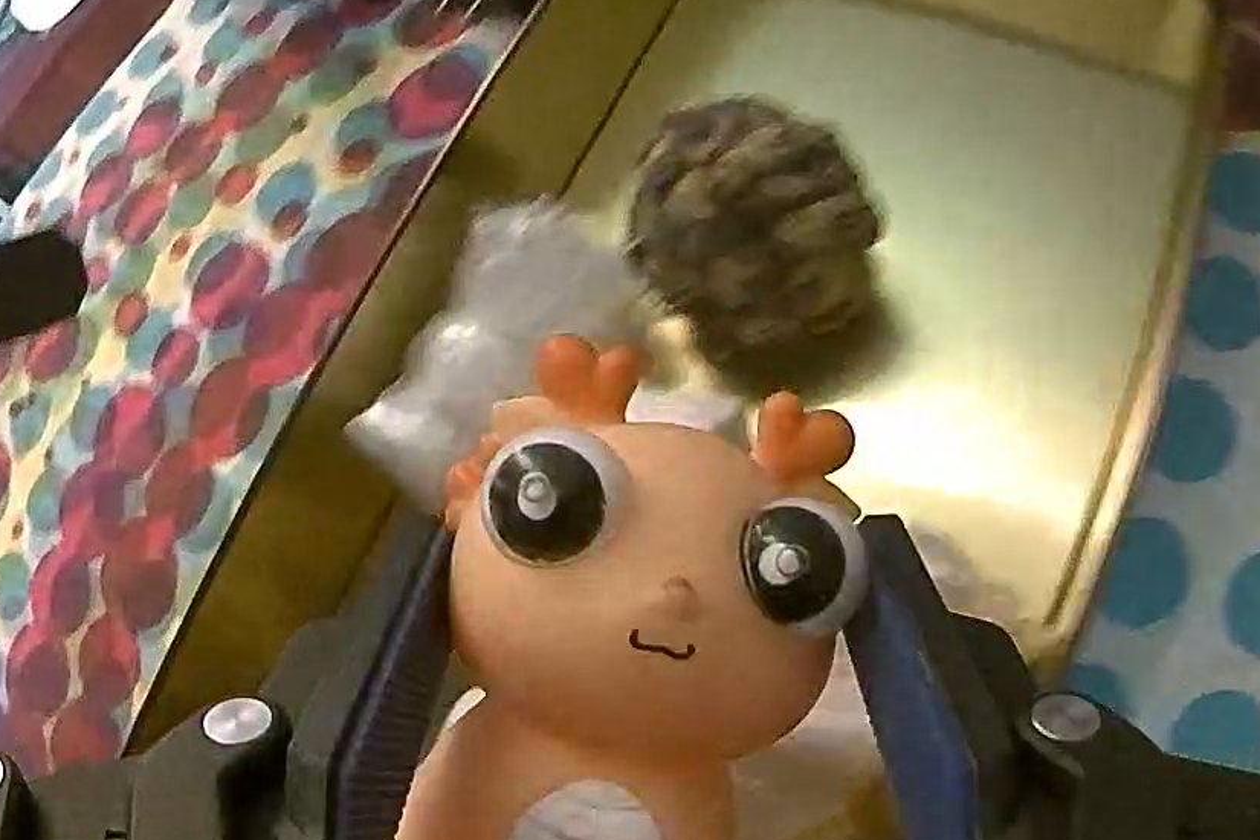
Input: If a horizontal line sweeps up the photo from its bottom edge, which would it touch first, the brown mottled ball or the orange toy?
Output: the orange toy
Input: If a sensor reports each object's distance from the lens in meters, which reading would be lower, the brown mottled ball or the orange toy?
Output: the orange toy
